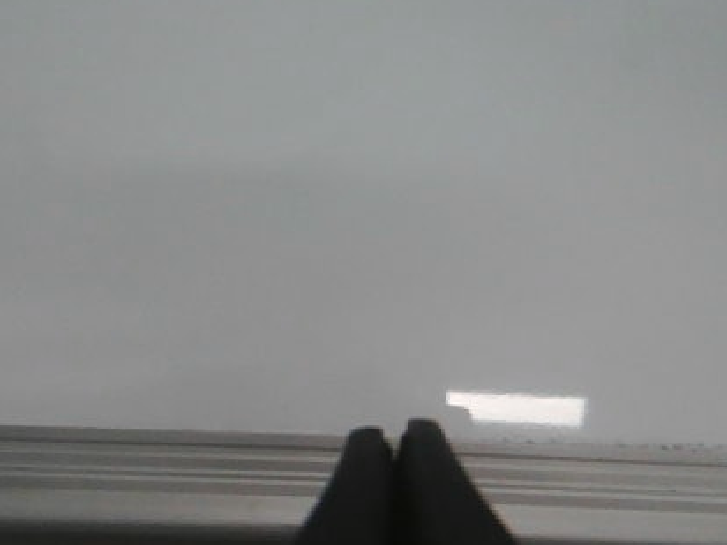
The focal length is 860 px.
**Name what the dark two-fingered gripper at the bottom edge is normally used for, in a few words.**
Grasping and holding objects.

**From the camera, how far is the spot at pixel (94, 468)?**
17.5 centimeters

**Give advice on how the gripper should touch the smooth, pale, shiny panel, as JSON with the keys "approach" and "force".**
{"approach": "move in slowly and avoid scraping the surface", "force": "light"}

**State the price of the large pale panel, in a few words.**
Can't tell from the photo.

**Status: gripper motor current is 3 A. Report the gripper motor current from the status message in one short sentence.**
The gripper motor current is 3 A.

